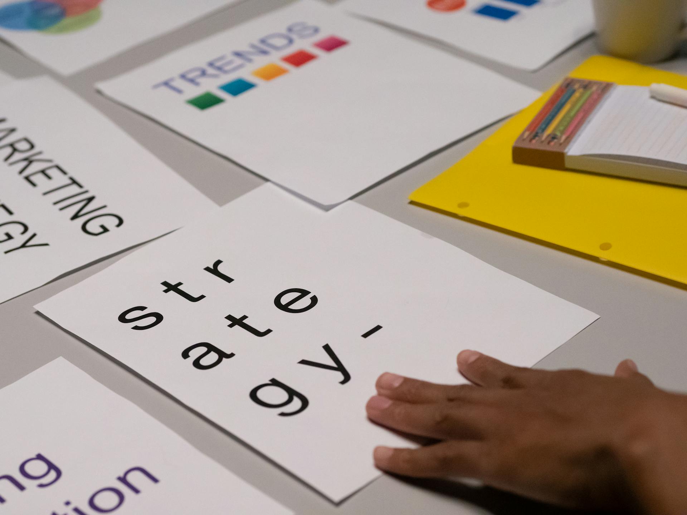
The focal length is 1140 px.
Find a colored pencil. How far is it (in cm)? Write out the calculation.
Pixel: (546, 109)
Edges: (523, 138), (569, 79)
Span in the image = sqrt((569 - 523)^2 + (138 - 79)^2) = 75 px
Physical span: about 5.8 cm
Depth = focal length * physical span / span in the image = 1140 * 5.8 / 75 = 88.2 cm
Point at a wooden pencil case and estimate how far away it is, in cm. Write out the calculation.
Pixel: (559, 123)
Edges: (524, 164), (597, 80)
Span in the image = sqrt((597 - 524)^2 + (164 - 80)^2) = 111 px
Physical span: about 8.5 cm
Depth = focal length * physical span / span in the image = 1140 * 8.5 / 111 = 87.3 cm
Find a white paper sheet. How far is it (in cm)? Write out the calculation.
Pixel: (317, 320)
Edges: (36, 308), (593, 320)
Span in the image = sqrt((593 - 36)^2 + (320 - 308)^2) = 557 px
Physical span: about 36.5 cm
Depth = focal length * physical span / span in the image = 1140 * 36.5 / 557 = 74.7 cm
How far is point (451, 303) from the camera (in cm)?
74.8
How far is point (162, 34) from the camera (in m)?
1.116
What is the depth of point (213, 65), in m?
1.043
